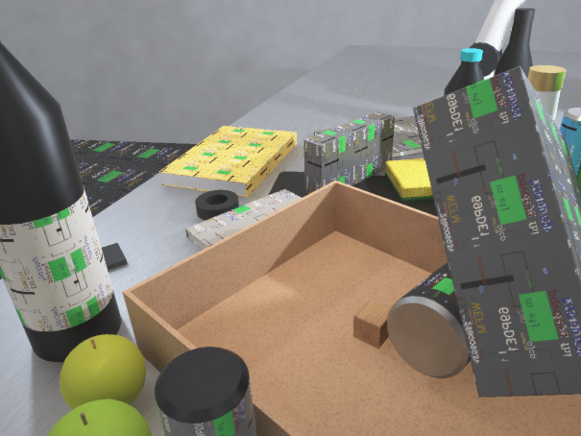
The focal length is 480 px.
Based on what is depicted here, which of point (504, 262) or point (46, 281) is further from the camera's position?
point (46, 281)

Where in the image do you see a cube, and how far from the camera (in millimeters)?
[371,324], 446 millimeters

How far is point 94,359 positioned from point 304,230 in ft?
0.955

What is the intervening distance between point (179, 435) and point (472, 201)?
0.202 metres

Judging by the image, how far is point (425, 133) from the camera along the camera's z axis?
27.8 centimetres

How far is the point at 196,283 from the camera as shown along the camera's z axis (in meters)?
0.487

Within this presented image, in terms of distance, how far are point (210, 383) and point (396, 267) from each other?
349 mm

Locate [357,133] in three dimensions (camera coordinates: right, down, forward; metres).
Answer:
(0.102, -0.129, 0.725)

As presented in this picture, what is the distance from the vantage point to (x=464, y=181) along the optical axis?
0.263 meters

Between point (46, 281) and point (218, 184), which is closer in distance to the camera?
point (46, 281)

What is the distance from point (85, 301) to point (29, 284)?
51 mm

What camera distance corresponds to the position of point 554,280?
0.235 m

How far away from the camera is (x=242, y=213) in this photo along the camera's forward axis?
26.40 inches

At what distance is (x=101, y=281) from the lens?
1.503 feet

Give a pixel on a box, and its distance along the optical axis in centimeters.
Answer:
(514,237), 24.7 centimeters

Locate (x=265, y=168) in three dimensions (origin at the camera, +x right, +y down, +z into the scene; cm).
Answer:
(-4.2, -8.3, 79.8)

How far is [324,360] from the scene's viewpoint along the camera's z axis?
0.445 metres

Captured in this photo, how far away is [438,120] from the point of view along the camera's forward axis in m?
0.274
